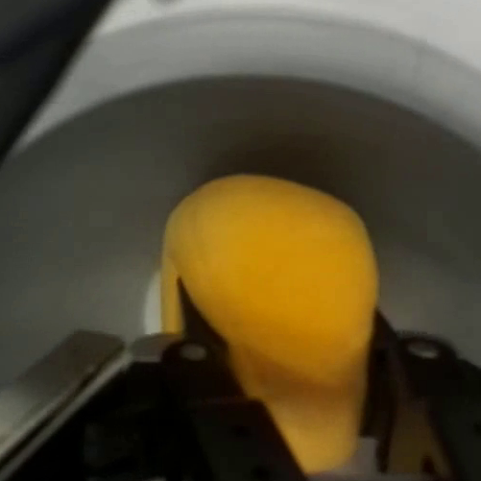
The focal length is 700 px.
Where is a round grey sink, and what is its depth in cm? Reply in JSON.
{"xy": [477, 191], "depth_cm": 13.2}
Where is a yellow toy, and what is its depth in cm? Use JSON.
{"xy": [276, 250], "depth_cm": 13.1}
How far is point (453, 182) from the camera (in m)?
0.133
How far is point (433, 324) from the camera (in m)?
0.151
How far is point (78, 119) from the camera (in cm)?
13.7
